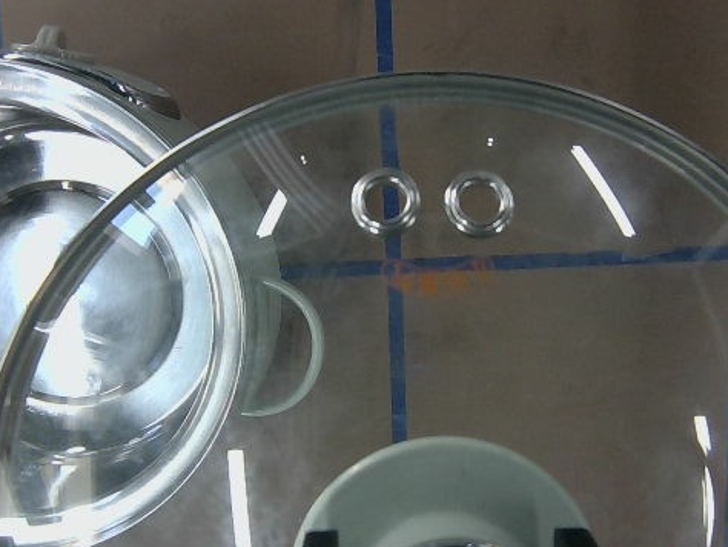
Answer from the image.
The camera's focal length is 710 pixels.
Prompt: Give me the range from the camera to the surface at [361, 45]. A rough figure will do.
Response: 454 millimeters

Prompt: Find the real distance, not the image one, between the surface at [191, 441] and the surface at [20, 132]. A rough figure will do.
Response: 198 millimeters

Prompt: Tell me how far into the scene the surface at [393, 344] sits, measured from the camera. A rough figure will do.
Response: 454 millimeters

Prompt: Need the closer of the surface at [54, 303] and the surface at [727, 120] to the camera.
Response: the surface at [54, 303]

